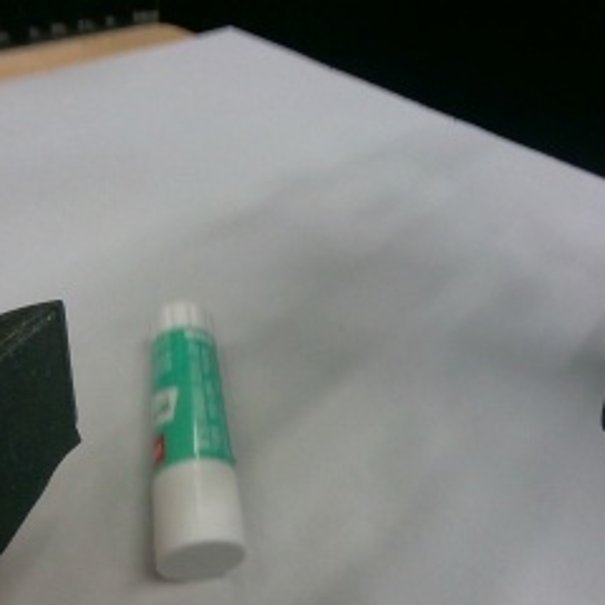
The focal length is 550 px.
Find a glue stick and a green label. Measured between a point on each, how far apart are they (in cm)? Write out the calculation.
Glue stick: pixel (200, 550), depth ≈ 15.0 cm
Green label: pixel (187, 397), depth ≈ 18.1 cm
Difference across the image ≈ 3.8 cm
Depth difference = 18.1 − 15.0 = 3.1 cm
Distance = √(difference across the image² + depth difference²) = √(3.8² + 3.1²) = 4.9 cm
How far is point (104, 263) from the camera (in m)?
0.262
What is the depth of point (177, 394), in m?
0.181
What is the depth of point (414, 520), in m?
0.185
